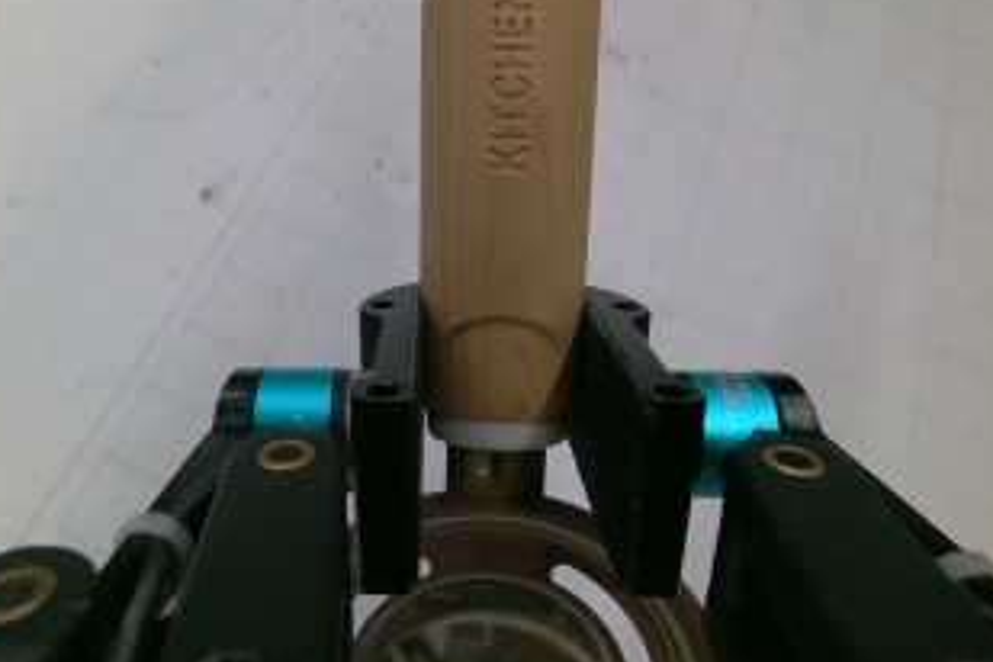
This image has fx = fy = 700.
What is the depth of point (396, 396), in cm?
7.4
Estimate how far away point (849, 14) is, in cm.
26.5
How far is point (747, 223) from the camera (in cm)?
21.4
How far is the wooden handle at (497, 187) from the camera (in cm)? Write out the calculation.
True span ≈ 2.1 cm
Edge pixels: (425, 187), (589, 187)
Span in the image = 589 - 425 = 164 px
Distance = focal length * true span / span in the image = 700 * 2.1 / 164 = 9.0 cm
